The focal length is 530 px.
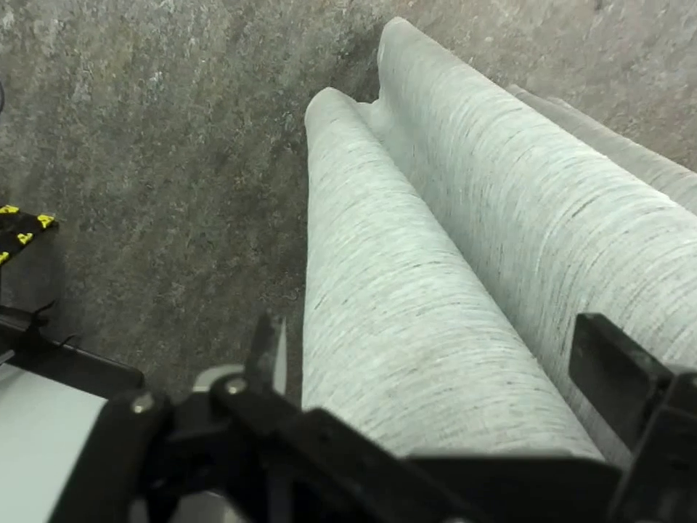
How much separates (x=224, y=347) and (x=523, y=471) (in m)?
1.751

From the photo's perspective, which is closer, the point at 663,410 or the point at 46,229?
the point at 663,410

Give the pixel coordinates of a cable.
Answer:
(1, 99)

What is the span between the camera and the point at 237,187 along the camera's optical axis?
153.4 centimetres

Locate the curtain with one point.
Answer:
[409,290]

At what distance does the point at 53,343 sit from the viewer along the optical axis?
1.710 meters

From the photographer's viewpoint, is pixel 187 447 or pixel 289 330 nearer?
pixel 187 447

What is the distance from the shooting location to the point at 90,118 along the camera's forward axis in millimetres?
1449

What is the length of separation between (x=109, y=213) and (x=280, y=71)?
2.183 ft

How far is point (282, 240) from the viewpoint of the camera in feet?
5.257

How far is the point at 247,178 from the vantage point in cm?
152.2

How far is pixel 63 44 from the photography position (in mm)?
1369

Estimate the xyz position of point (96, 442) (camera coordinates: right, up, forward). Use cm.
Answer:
(-4.6, -3.3, 9.5)

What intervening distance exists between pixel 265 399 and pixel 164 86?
1476mm

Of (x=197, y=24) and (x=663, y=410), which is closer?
(x=663, y=410)

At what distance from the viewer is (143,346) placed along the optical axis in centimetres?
176.4

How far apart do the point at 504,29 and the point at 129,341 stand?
1.465 m

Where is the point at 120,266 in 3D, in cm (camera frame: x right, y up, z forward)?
(-71.8, -1.7, 164.1)

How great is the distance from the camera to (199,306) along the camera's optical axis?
170.2 centimetres
